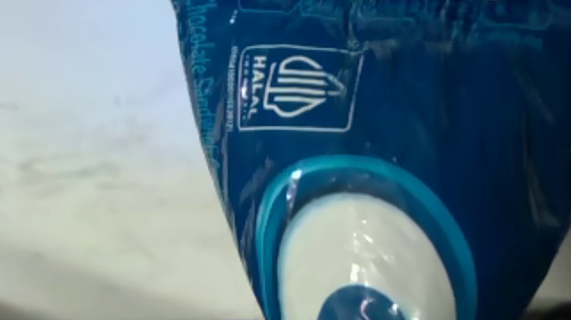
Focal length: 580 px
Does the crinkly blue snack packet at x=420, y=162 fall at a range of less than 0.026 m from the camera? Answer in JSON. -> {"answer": false}
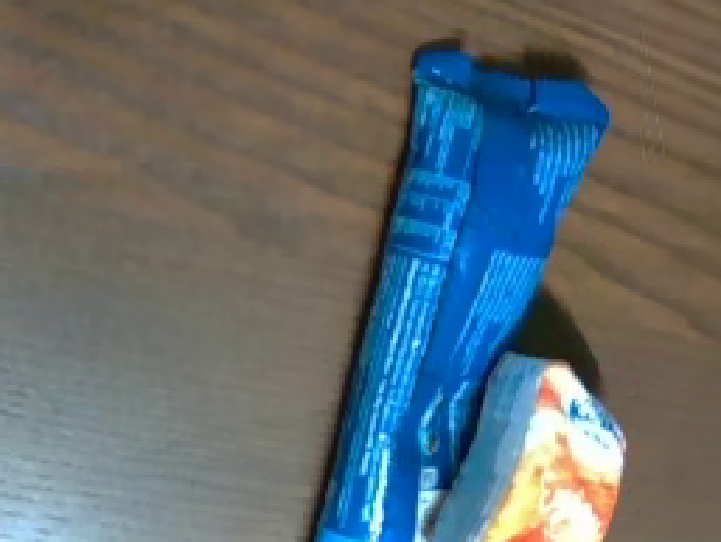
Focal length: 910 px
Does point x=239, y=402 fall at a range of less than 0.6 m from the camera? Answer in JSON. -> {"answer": true}
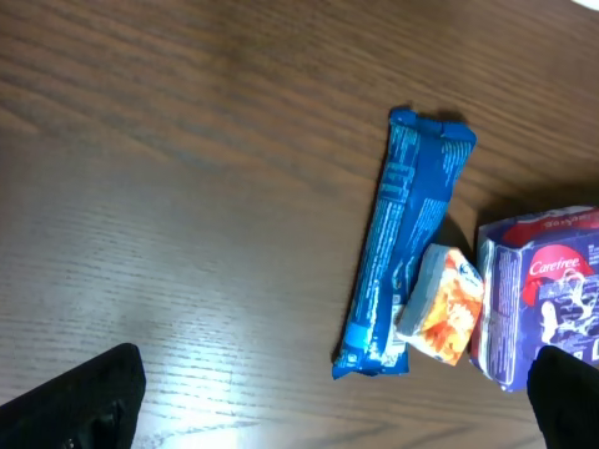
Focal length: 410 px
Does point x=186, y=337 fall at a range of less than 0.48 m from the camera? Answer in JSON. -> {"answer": true}
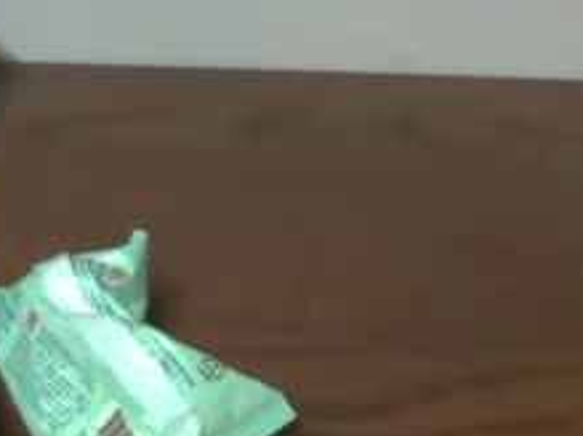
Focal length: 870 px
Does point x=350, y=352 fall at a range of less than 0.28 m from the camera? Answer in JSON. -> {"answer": false}
